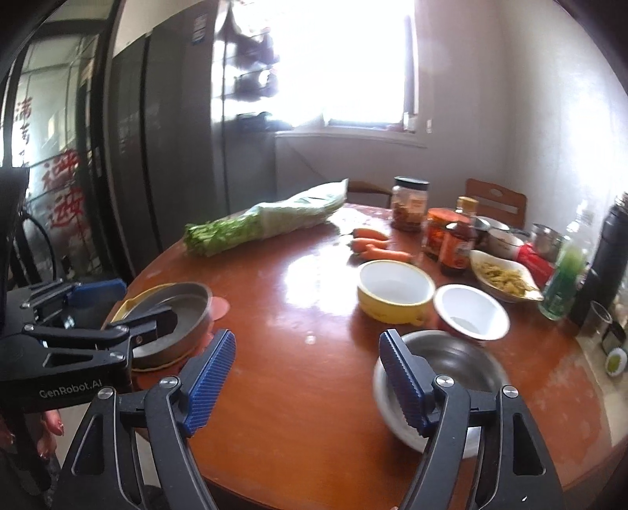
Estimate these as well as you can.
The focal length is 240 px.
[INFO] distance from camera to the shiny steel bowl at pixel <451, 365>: 219 mm.
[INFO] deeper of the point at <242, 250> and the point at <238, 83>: The point at <238, 83>.
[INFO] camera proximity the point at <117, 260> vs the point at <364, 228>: The point at <364, 228>.
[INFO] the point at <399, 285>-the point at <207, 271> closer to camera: The point at <399, 285>.
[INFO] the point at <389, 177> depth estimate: 1349 mm.
